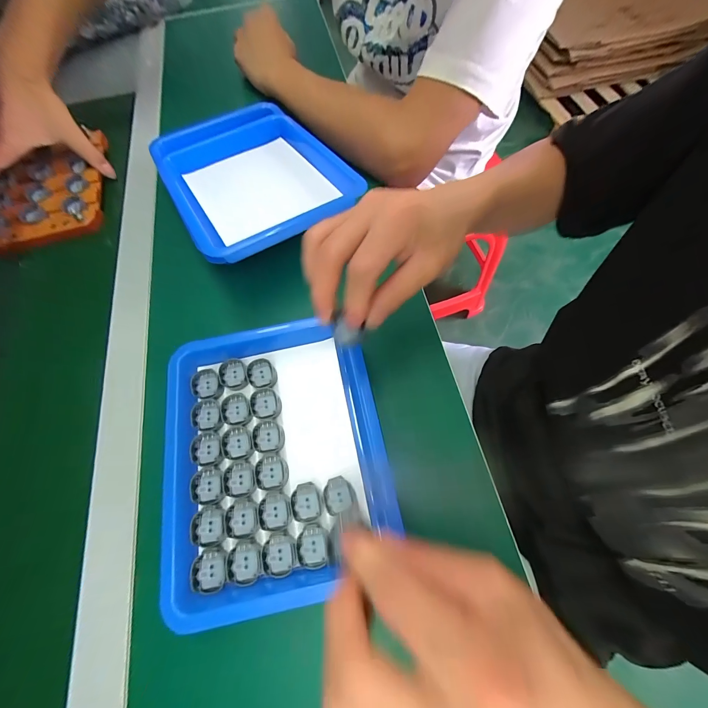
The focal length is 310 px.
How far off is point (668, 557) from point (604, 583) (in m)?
0.111

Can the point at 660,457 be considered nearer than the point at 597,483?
Yes

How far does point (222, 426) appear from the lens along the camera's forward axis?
0.884 ft

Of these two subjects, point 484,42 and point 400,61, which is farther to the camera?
point 400,61

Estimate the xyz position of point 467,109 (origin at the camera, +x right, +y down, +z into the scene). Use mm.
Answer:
(122, -263, 329)

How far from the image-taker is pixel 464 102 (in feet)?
1.055

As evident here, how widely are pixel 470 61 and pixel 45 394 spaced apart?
756 millimetres

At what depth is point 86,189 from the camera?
1.345 ft

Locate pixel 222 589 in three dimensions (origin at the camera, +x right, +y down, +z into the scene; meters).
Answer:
(-0.096, 0.172, 0.224)

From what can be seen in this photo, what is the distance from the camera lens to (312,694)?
0.242 meters

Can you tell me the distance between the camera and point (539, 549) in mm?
318

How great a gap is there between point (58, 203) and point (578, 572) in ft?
2.430

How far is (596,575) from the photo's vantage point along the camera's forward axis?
29.2cm

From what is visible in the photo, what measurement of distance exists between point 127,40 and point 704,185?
920mm

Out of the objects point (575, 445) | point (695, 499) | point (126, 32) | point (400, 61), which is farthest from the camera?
point (126, 32)

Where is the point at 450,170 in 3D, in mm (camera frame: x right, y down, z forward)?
(181, -342, 572)

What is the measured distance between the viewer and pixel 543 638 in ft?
0.398

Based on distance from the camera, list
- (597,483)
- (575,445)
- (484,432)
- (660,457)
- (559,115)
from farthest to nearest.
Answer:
1. (559,115)
2. (484,432)
3. (575,445)
4. (597,483)
5. (660,457)

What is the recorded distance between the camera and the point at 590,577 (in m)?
0.294

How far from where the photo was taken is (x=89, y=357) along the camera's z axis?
20.99 inches

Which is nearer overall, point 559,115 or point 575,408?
point 575,408

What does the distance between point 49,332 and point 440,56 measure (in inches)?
26.29

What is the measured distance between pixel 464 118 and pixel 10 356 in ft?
2.387
